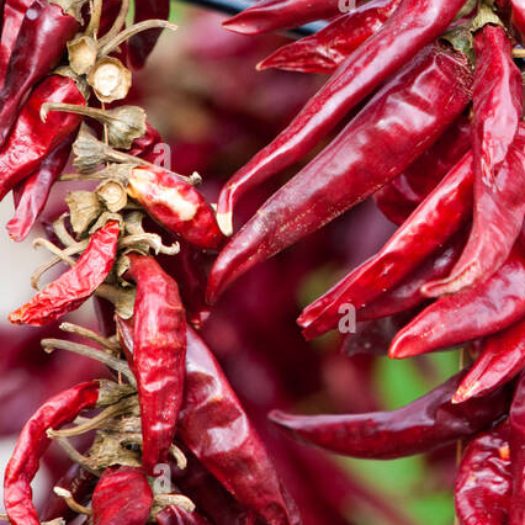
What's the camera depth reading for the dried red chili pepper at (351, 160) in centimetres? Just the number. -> 69.6
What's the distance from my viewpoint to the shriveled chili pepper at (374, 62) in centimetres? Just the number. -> 68.6
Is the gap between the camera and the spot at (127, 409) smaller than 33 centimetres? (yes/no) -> No
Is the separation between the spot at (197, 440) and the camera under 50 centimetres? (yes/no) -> No
